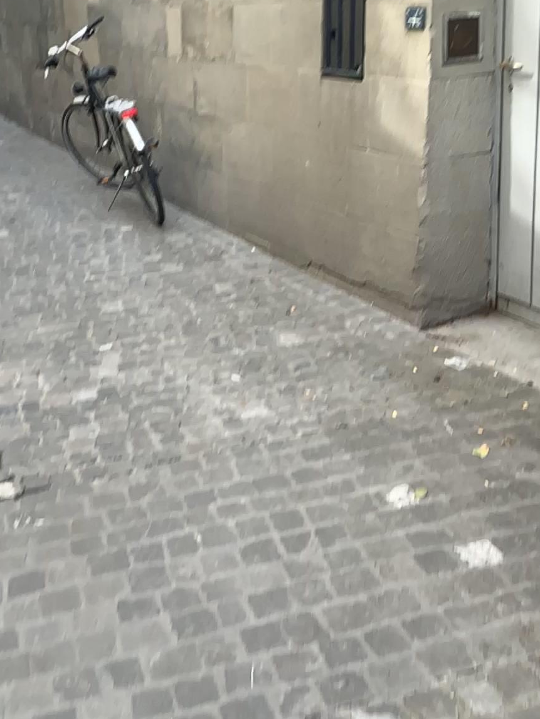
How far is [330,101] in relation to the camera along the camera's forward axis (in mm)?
4364

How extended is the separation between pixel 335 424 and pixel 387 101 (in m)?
1.43

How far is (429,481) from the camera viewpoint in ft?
9.65

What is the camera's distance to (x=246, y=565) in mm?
2593

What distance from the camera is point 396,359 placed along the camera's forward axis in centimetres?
383

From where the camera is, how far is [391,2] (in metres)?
3.86

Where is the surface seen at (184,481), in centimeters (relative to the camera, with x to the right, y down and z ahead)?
(-26, 37, 303)

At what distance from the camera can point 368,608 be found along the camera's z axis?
240 cm

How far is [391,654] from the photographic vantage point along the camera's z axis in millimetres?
2243

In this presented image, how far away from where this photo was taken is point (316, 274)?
191 inches

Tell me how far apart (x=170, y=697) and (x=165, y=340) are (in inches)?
85.0

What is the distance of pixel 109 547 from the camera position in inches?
107

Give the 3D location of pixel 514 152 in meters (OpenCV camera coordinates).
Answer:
(0.94, -0.80, 3.89)

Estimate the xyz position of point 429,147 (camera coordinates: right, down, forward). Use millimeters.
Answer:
(609, -811, 3834)
